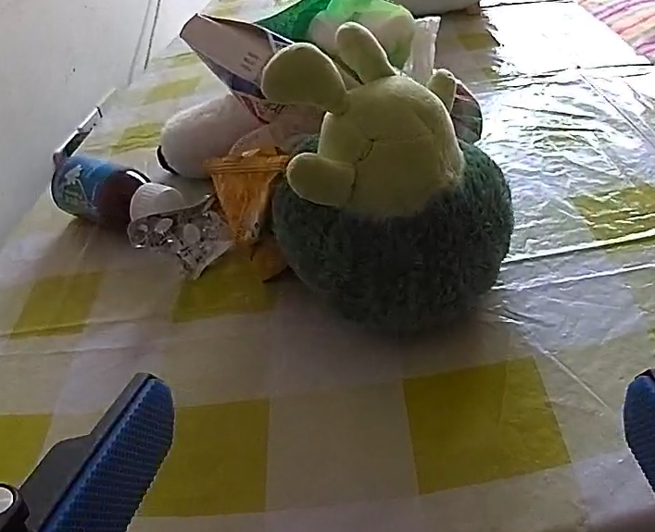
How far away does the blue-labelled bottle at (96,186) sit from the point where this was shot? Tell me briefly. Somewhere near 35.0cm.
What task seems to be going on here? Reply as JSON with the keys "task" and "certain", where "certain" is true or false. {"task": "picking up or sorting items on a table with a gripper", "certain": false}
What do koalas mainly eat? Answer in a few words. Eucalyptus leaves
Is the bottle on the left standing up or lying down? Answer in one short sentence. The bottle is lying on its side.
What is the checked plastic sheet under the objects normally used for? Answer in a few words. Covering and protecting a table
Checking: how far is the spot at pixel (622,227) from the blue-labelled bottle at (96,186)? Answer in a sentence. My estimate is 32.1cm.
